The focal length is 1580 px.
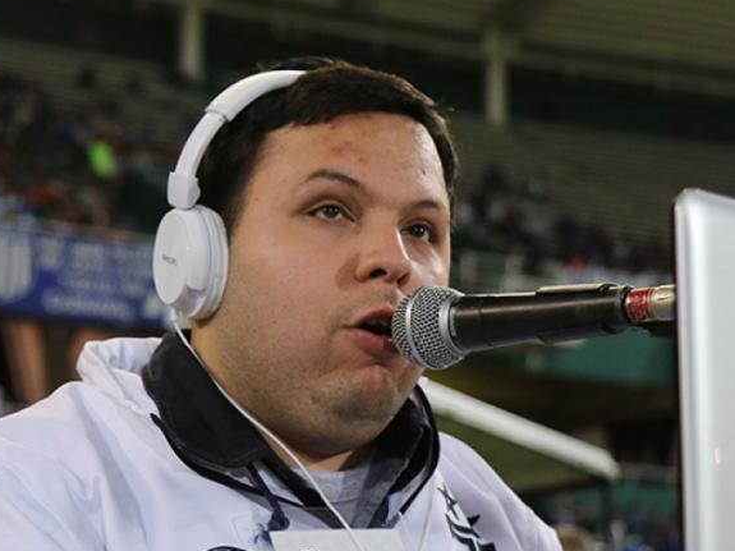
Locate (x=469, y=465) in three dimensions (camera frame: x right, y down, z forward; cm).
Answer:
(13, 23, 196)

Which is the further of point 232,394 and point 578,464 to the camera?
point 578,464

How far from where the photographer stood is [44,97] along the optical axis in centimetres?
1771

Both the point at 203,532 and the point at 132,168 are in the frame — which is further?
the point at 132,168

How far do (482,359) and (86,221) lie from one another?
4703mm

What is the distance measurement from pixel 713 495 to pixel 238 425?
3.07 feet

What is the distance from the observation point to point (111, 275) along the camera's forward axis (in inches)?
543

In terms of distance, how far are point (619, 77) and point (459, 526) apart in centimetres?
2239

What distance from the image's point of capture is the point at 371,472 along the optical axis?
69.1 inches

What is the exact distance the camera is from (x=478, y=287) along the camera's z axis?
656 inches

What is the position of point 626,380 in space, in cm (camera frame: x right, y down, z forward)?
(291, 118, 1802)

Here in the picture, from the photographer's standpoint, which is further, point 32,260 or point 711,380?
point 32,260

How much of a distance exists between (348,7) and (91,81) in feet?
12.7

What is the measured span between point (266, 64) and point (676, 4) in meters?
20.1

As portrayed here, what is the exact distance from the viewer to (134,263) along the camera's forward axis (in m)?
13.9

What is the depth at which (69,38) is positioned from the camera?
20.5 m

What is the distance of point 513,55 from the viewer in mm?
22539

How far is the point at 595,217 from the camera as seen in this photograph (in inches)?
821

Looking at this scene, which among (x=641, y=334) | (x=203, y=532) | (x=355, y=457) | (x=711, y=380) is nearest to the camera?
(x=711, y=380)

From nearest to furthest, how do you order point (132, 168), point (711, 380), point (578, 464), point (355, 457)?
point (711, 380) → point (355, 457) → point (578, 464) → point (132, 168)

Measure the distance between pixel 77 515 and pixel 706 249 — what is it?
2.74ft

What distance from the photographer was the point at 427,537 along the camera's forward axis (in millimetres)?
1726

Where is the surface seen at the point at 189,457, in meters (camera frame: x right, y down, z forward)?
(-0.18, 0.18, 1.57)
